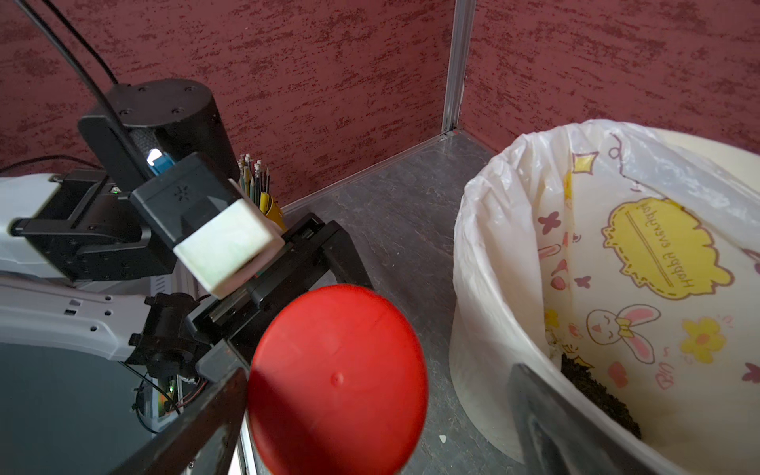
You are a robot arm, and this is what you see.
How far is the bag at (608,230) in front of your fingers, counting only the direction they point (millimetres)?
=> I'd say 174 mm.
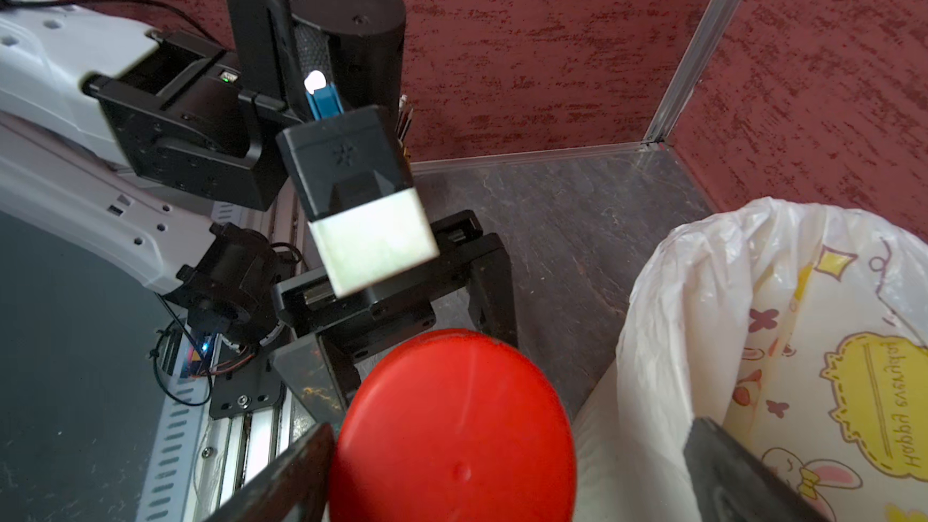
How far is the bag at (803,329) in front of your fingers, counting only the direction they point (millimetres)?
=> I'd say 151 mm.
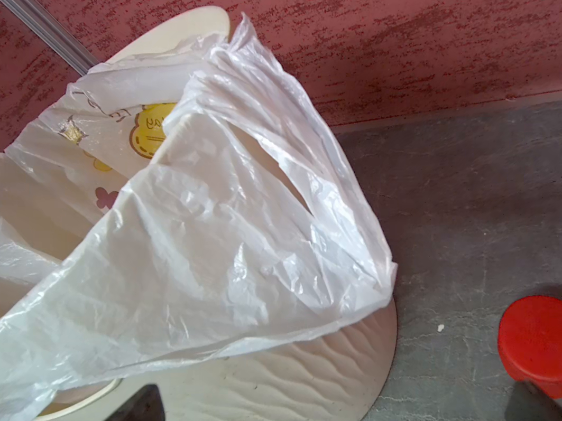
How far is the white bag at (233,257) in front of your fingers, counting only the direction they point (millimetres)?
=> I'd say 67 mm.
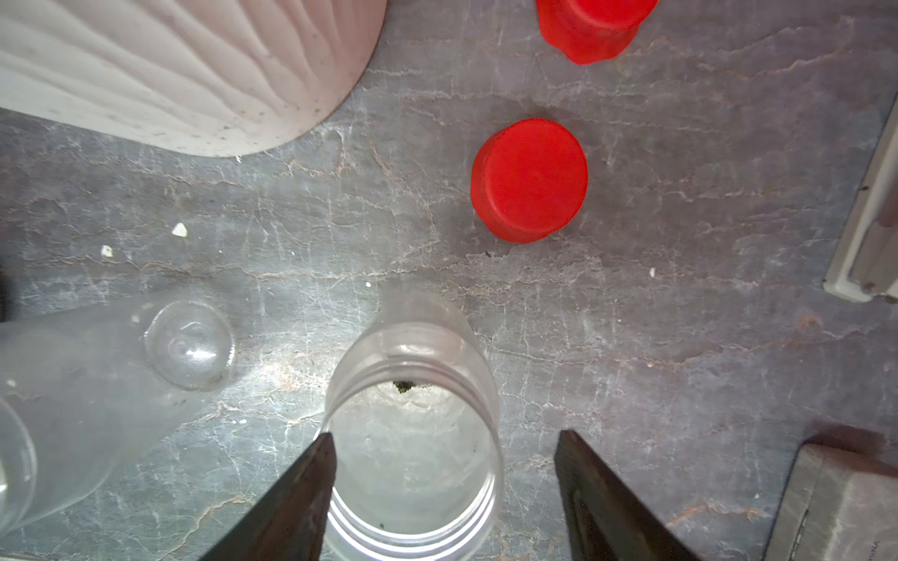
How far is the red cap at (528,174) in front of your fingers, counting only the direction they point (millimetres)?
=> I'd say 129 mm.
